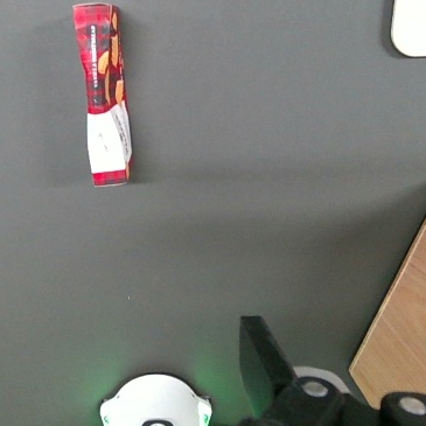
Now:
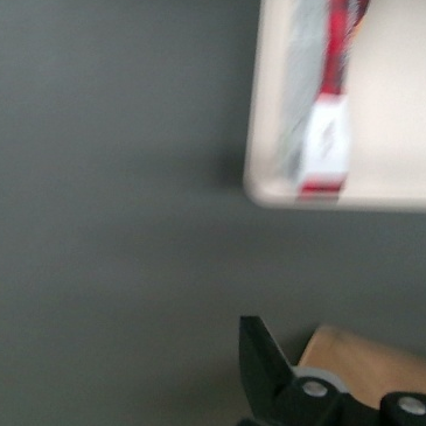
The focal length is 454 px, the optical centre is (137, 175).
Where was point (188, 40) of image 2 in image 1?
out of view
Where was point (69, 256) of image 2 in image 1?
[236, 117]
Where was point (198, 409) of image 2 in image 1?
[342, 252]
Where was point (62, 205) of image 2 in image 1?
[231, 72]
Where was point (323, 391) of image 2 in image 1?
on the gripper
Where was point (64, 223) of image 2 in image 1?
[233, 88]
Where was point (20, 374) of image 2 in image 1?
[191, 226]
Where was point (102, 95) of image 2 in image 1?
out of view
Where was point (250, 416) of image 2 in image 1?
on the gripper
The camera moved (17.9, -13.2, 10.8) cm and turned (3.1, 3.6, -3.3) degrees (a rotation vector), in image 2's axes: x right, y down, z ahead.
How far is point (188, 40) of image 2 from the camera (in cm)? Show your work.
In image 1: out of view, so can't triangulate
Depth ≈ 47.1 cm
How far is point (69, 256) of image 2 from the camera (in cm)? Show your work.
In image 1: (236, 117)
Lens distortion: small
Corrected for the turn = (236, 117) rotated by (-3.1, -3.6, 3.3) degrees = (208, 147)
Disparity in x = 208 - 69 = 139 px
Pixels from centre = 208 - 137 = 71 px
Depth = (focal length · move right - pixels from centre · move ahead) / disparity = (454 · 17.9 - 71 · 10.8) / 139 = (8126.6 - 766.8) / 139 = 7359.8 / 139 = 52.9 cm
